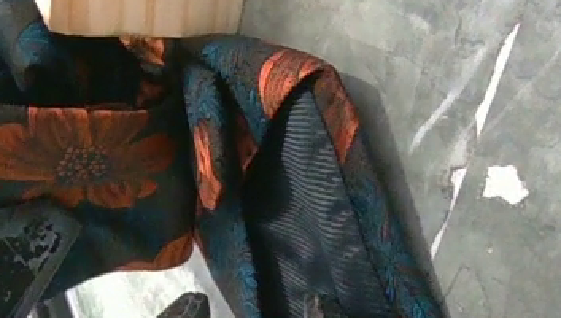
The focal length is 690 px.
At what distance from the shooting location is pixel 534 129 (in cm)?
9.9

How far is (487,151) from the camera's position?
0.354 ft

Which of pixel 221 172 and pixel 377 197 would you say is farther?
pixel 221 172

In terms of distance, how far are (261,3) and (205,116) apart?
1.34 inches

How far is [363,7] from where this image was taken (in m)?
0.14

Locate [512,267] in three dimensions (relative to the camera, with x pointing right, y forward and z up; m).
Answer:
(0.035, 0.104, -0.017)

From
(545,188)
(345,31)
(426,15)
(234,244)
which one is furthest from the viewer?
(234,244)

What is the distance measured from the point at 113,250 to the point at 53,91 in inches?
1.78

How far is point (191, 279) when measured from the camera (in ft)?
0.77

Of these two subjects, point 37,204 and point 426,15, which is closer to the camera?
point 426,15

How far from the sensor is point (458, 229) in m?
0.11

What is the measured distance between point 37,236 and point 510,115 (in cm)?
11.8

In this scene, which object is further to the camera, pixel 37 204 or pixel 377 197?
pixel 37 204

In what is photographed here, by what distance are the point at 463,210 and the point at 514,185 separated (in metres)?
0.01

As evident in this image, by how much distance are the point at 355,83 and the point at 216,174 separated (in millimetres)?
39

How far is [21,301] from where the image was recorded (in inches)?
6.68

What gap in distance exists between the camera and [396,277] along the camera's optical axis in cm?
12.0

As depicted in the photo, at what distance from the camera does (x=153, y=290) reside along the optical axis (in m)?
0.28

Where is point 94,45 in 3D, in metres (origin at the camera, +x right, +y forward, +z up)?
(-0.047, 0.176, 0.028)

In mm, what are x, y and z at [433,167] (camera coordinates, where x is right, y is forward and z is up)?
(26, 119, -2)

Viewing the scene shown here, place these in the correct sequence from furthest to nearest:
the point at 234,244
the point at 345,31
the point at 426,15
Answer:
the point at 234,244 → the point at 345,31 → the point at 426,15

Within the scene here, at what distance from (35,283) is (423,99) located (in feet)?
0.36

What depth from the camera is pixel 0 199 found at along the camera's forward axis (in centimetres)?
16.5
